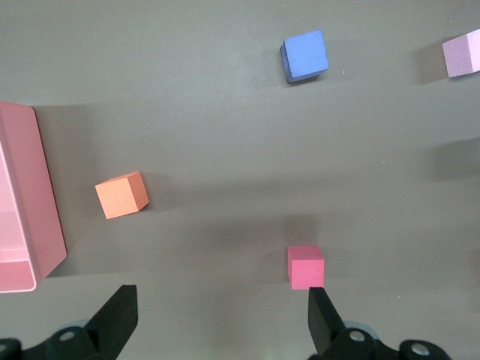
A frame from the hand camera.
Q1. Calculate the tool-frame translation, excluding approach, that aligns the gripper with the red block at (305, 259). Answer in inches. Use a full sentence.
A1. Move the gripper 4.9 inches to the right and 4.2 inches down.

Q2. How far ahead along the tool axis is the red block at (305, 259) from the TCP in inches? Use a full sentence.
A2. Along the tool axis, the red block at (305, 259) sits beyond the tool tip by 13.9 inches.

